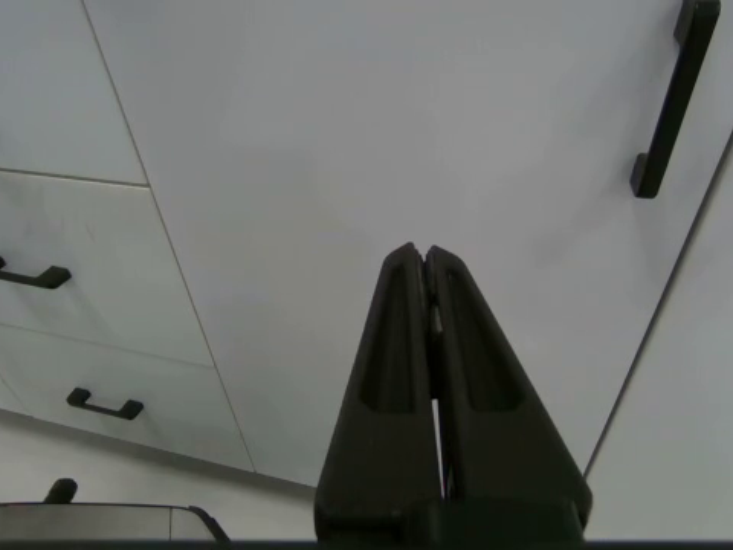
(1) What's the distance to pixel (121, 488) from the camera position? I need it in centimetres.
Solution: 73.8 cm
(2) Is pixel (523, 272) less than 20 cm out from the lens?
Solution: no
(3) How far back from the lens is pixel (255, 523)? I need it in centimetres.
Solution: 68.5 cm
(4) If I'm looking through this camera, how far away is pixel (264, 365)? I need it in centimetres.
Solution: 49.8 cm
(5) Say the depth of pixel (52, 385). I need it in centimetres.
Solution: 66.0 cm
